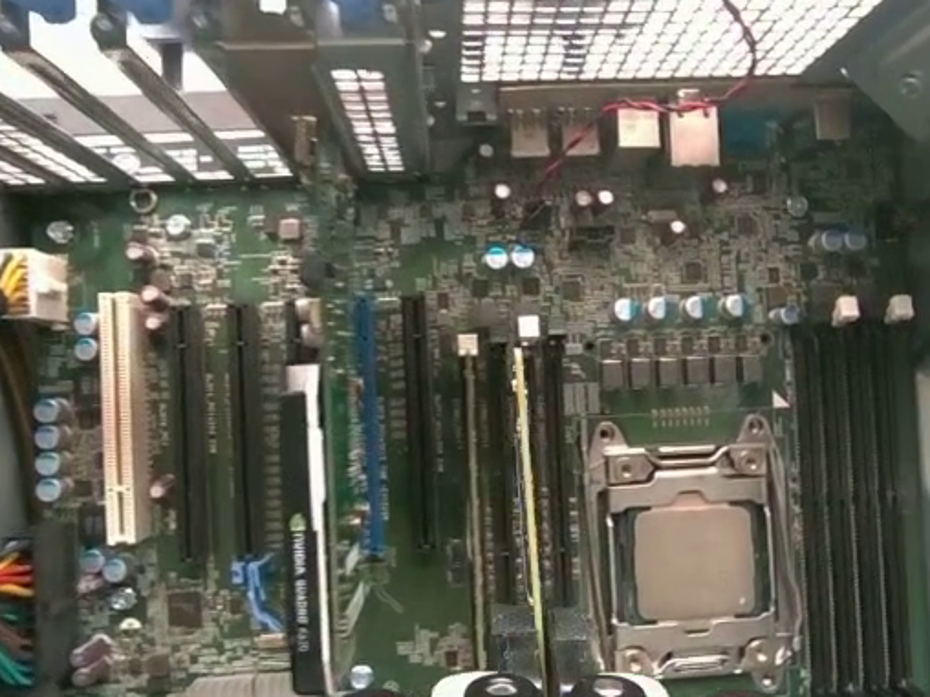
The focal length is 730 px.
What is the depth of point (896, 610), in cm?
26.7
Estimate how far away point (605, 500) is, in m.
0.264
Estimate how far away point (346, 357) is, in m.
0.218
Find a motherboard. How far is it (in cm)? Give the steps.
Position in the image: (398, 434)
Endpoints: (36, 488), (899, 409)
Size in pixels = √((899 − 36)² + (488 − 409)²) = 867 px
Real size ≈ 31.2 cm
Distance from the camera = focal length × real size / size in pixels = 730 × 31.2 / 867 = 26.3 cm
